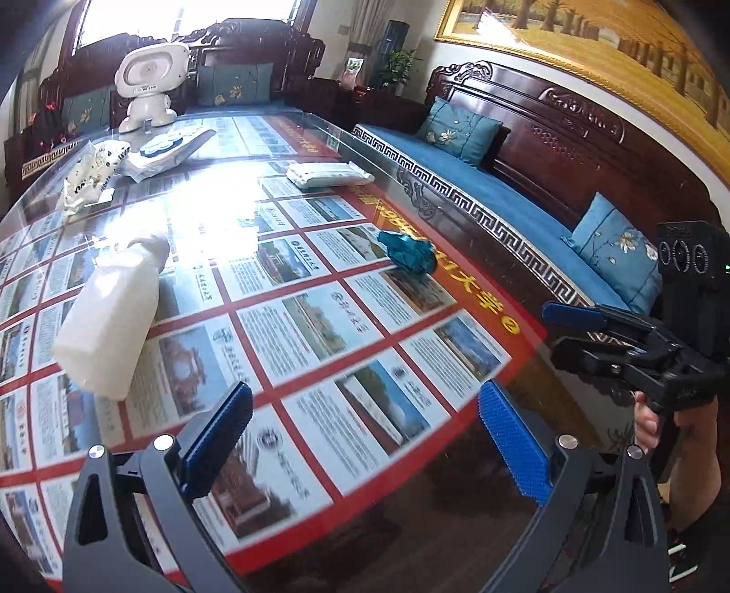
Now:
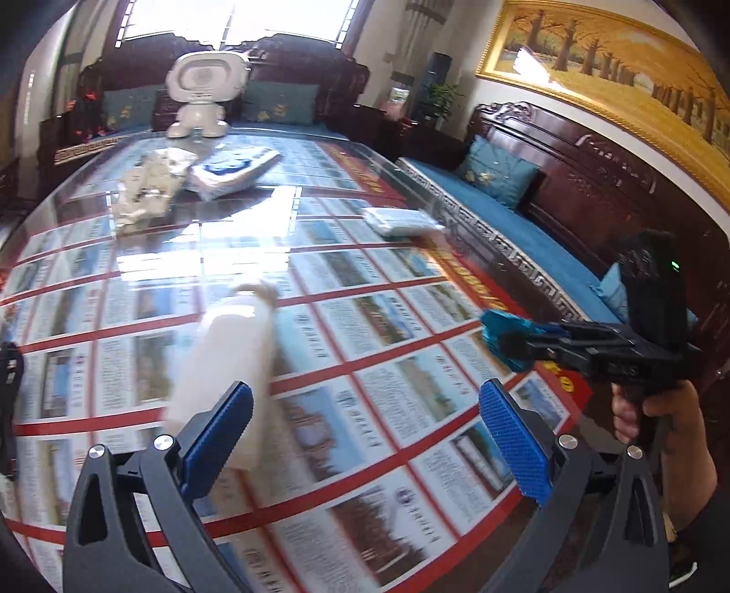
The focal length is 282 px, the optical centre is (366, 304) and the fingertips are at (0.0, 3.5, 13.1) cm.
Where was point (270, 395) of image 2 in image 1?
[155, 336]
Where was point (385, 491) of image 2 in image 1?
[248, 431]
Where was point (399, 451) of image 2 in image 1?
[269, 389]
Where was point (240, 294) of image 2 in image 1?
[129, 249]
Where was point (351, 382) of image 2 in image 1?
[231, 321]
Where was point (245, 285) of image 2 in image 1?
[135, 240]
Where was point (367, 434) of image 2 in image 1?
[237, 369]
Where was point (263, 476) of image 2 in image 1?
[139, 409]
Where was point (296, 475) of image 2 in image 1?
[166, 409]
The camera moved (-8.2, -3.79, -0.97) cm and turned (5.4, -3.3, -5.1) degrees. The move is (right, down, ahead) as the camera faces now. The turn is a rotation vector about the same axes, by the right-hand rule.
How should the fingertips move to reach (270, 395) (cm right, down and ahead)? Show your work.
In image 1: (155, 336)
Lens distortion: too large to triangulate
Estimated depth ~ 18.2 cm
Right of the camera ~ -6.7 cm
Down from the camera ~ 6.4 cm
From the fingertips = (right, down, depth) - fingertips = (-6.7, 6.4, 18.2) - (0.0, 3.5, 13.1) = (-6.7, 2.9, 5.1) cm
Would the fingertips close on that exact spot? no
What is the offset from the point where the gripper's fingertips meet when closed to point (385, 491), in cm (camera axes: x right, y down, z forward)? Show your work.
In image 1: (248, 431)
Lens distortion: too large to triangulate
Estimated depth ~ 15.3 cm
Right of the camera ~ 1.2 cm
Down from the camera ~ 12.2 cm
From the fingertips = (right, down, depth) - fingertips = (1.2, 12.2, 15.3) - (0.0, 3.5, 13.1) = (1.2, 8.7, 2.2) cm
Would the fingertips close on that exact spot? no
